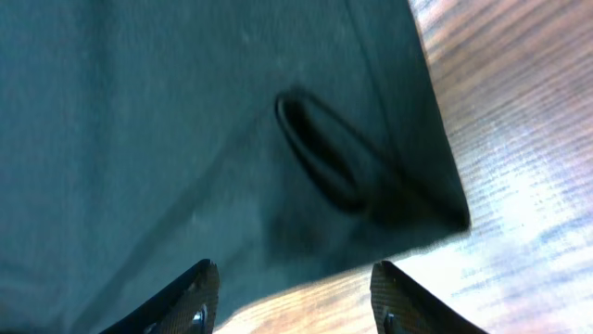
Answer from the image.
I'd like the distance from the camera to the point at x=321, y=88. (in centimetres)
That's 11.1 cm.

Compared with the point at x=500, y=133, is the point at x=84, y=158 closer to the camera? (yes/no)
No.

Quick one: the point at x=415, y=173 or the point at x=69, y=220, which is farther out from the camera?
The point at x=69, y=220 lies farther out.

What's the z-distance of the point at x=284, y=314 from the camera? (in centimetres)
About 17.1 cm.

